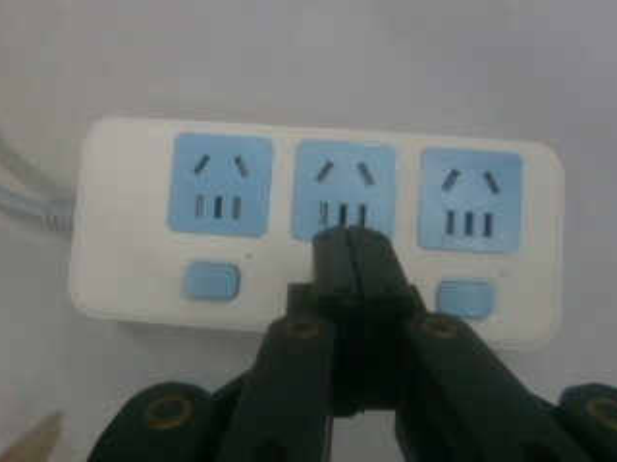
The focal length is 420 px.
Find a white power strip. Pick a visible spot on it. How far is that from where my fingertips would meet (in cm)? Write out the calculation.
Where the fingertips would meet: pixel (342, 255), depth ≈ 11.2 cm
White power strip: pixel (209, 197), depth ≈ 14.1 cm
Ahead = object depth − fingertip depth = 14.1 − 11.2 = 2.9 cm
Right of the fingertips ≈ -4.3 cm
Down from the fingertips ≈ -1.8 cm
Total distance = √(ahead² + right² + down²) = √(2.9² + (-4.3)² + (-1.8)²) = 5.5 cm
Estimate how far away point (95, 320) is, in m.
0.17
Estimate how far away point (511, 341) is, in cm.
13.5
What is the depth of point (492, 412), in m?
0.05
